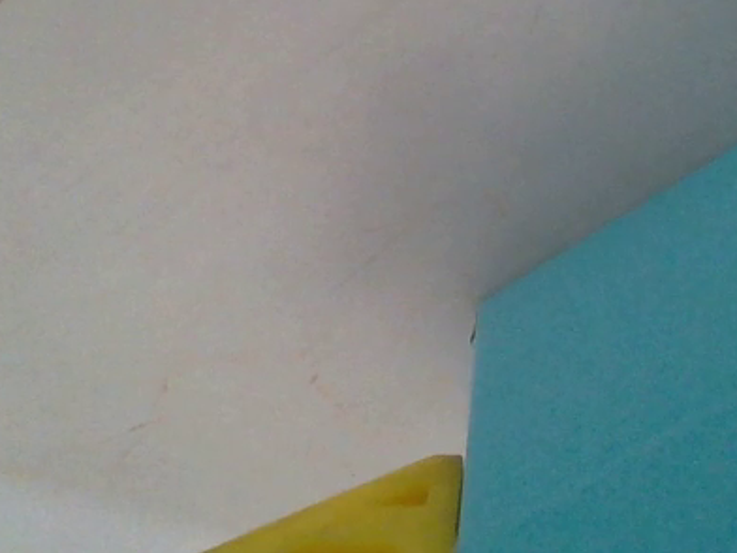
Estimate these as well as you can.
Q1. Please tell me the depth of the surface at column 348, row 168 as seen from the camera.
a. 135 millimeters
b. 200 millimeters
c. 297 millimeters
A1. b. 200 millimeters

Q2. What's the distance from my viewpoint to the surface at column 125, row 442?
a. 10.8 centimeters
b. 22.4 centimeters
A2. b. 22.4 centimeters

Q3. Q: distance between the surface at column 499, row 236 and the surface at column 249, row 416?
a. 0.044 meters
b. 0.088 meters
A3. b. 0.088 meters

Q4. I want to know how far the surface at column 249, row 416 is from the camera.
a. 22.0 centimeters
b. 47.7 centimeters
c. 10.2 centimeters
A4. a. 22.0 centimeters

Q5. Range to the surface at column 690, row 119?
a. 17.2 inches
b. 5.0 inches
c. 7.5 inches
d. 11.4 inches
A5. c. 7.5 inches

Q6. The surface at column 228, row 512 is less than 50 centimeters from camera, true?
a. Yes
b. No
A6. a. Yes

